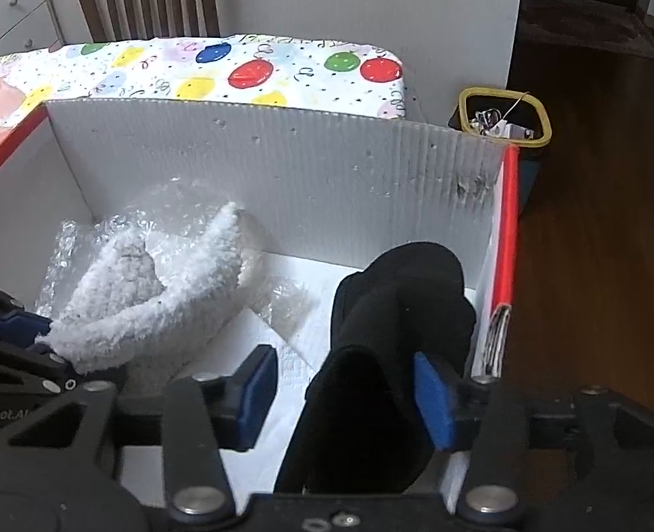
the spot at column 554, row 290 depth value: 114 cm
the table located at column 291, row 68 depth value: 45 cm
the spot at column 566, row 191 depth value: 136 cm
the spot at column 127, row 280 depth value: 22 cm
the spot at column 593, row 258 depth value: 119 cm
